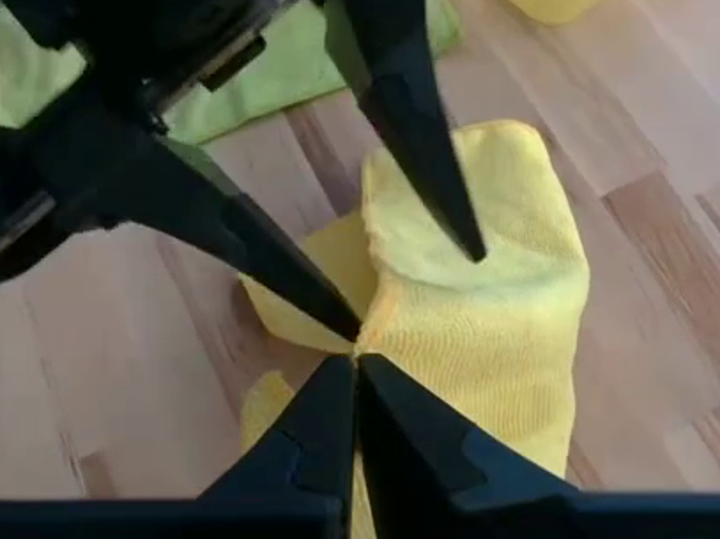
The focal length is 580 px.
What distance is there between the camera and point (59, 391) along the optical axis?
11.64 inches

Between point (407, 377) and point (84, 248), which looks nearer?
point (407, 377)

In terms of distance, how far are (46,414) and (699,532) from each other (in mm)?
324

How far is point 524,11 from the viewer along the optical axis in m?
0.38

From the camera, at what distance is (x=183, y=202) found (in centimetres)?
14.8

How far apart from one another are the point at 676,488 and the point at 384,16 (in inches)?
10.05

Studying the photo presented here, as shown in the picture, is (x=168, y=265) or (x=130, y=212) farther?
(x=168, y=265)

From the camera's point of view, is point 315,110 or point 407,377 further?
point 315,110

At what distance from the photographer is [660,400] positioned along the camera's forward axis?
0.29 m

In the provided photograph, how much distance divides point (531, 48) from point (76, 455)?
14.04 inches

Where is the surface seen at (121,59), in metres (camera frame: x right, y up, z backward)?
(-0.057, 0.050, -0.132)

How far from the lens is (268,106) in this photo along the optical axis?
35.8 cm

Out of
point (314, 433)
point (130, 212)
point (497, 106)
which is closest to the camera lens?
point (314, 433)

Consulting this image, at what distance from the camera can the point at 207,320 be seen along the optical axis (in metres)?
0.31

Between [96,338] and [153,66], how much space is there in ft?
0.70

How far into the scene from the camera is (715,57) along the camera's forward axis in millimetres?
366

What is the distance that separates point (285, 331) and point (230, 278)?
0.05 m

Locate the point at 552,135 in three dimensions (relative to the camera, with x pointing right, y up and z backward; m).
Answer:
(0.111, 0.078, -0.348)

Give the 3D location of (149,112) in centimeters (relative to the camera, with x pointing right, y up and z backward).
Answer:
(-5.4, 4.0, -14.2)

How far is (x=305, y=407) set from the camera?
81 millimetres

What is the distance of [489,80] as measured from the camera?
0.36m

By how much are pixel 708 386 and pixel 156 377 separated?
0.917 ft

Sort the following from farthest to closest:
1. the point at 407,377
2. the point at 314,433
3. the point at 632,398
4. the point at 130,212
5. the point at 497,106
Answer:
the point at 497,106 → the point at 632,398 → the point at 130,212 → the point at 407,377 → the point at 314,433
